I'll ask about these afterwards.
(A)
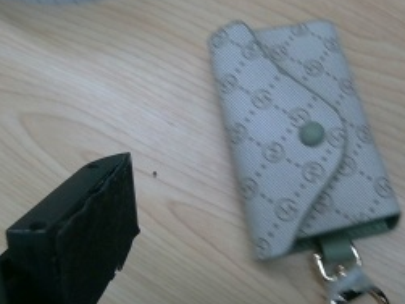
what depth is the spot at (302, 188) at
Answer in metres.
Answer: 0.135 metres
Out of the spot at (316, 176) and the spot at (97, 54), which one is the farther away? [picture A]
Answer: The spot at (97, 54)
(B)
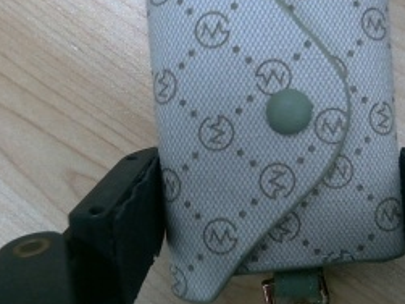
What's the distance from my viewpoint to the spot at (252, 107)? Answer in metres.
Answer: 0.074 metres
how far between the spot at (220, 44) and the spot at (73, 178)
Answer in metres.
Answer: 0.066 metres
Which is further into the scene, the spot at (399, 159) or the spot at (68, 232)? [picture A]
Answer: The spot at (399, 159)
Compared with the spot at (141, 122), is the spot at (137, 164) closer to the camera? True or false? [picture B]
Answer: True
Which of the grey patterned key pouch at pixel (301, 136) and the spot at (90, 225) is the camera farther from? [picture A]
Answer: The grey patterned key pouch at pixel (301, 136)
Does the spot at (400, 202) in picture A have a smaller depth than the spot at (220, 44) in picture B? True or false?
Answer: False
